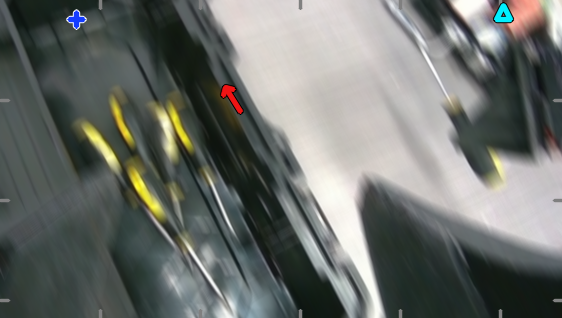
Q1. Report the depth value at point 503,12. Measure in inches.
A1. Approximately 21.0 in.

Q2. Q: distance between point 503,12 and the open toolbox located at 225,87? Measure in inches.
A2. I get 15.9 in.

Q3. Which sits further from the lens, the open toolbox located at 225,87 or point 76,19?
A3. It's point 76,19.

